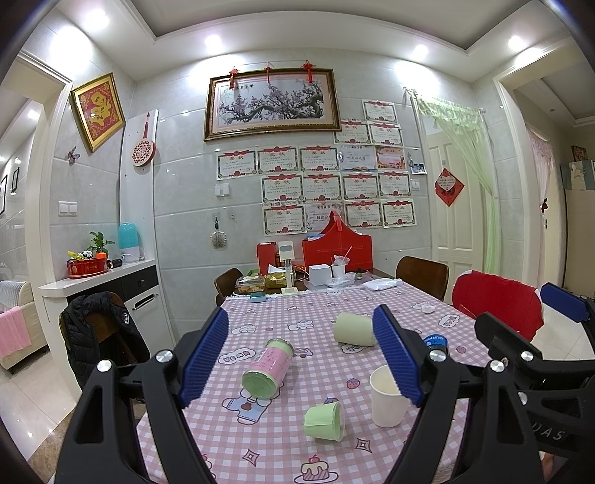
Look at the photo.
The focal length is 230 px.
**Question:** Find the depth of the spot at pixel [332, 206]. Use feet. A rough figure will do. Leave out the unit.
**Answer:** 5

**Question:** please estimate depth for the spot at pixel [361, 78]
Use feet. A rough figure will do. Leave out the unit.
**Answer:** 5

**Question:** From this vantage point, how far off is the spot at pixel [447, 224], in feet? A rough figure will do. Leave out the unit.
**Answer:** 7

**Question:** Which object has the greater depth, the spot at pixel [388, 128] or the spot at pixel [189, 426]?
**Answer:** spot at pixel [388, 128]

